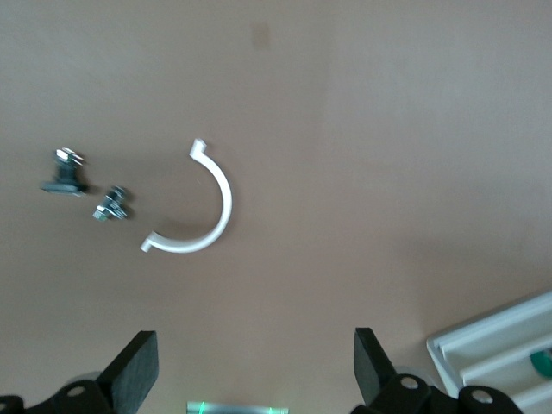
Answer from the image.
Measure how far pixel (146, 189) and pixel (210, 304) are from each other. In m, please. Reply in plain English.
0.219 m
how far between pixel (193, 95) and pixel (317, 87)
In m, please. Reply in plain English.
I get 0.176 m.
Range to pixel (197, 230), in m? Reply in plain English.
Approximately 0.530 m.
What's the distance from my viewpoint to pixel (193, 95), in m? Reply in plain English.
Roughly 0.473 m from the viewpoint.
